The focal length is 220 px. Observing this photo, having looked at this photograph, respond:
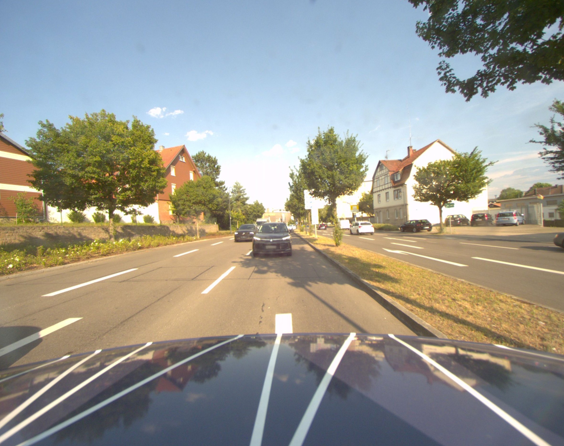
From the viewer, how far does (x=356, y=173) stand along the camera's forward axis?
407 inches

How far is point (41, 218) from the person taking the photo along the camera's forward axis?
18.8 m

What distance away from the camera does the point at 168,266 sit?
916 centimetres

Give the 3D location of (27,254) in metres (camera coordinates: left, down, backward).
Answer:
(12.13, 1.51, -10.20)

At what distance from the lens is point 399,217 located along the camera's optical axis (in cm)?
3369

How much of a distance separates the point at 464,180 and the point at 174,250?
23955mm

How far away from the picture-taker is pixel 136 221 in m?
26.5

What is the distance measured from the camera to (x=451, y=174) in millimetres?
18831

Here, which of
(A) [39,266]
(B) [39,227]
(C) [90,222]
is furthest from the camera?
(C) [90,222]

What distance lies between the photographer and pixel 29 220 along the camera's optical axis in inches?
697

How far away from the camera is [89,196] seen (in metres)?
12.3

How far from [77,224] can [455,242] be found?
3110cm

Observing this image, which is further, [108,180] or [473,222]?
[473,222]

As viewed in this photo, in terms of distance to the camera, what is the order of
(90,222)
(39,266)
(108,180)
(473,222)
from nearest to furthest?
(39,266) < (108,180) < (90,222) < (473,222)

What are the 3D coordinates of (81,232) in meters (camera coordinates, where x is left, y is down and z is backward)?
(17.33, 0.80, -18.55)

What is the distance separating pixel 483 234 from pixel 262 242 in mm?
20379

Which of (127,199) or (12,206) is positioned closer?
(127,199)

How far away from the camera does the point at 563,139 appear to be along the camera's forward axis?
1082 cm

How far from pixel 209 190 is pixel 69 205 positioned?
11478 millimetres

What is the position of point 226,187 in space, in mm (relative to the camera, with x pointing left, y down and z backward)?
(11080, -6955, -42916)

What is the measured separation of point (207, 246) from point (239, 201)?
3538 centimetres

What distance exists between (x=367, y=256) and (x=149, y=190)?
46.4ft

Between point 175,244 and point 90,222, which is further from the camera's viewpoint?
point 90,222
